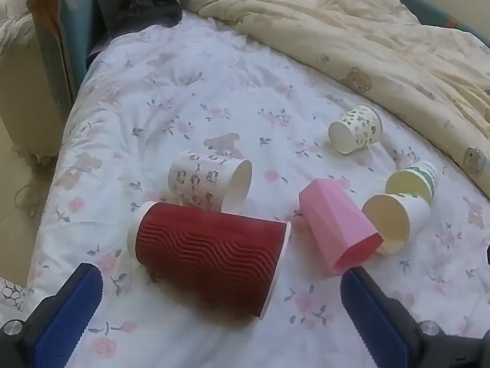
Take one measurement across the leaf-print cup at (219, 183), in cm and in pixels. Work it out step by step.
Real size ≈ 9.0 cm
Edge pixels: (168, 175), (248, 188)
Size in the image = sqrt((248 - 168)^2 + (188 - 175)^2) = 81 px
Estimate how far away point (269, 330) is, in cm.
23.5
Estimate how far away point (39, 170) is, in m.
0.95
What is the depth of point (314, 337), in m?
0.23
